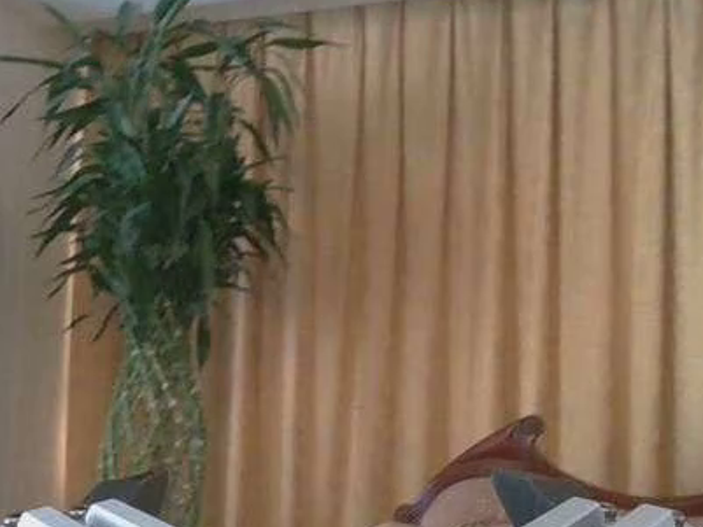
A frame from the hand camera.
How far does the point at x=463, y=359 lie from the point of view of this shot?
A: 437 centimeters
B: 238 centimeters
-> B: 238 centimeters
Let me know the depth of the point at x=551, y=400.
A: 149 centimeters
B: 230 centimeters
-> B: 230 centimeters
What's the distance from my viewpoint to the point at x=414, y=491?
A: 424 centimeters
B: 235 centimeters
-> B: 235 centimeters
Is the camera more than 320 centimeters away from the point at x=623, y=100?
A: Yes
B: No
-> B: No
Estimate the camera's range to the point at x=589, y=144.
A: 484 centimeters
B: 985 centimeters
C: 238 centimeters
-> C: 238 centimeters
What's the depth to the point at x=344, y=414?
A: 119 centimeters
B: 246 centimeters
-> B: 246 centimeters
